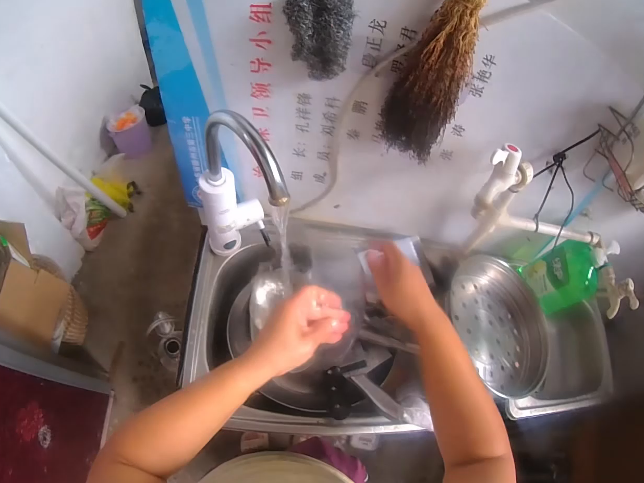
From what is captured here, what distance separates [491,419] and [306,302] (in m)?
0.26

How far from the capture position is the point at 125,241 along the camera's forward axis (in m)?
1.45

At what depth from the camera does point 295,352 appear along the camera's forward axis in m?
0.32

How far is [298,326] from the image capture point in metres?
0.33

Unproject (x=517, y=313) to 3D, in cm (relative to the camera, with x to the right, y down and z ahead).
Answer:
(42.8, 14.3, 59.1)

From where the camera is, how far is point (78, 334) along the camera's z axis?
1.07 meters

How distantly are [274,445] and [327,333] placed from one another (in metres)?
1.01

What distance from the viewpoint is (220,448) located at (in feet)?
3.39

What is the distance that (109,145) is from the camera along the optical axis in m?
1.66

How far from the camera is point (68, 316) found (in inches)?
37.90

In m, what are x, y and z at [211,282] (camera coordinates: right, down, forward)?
(-0.192, 0.070, 0.534)

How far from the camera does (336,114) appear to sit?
0.43m

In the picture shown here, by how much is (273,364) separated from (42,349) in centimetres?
96.5

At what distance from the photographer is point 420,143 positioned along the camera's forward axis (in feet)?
1.23

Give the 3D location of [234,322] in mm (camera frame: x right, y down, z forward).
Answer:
(-163, 151, 573)

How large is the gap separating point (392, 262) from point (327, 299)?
0.10 m
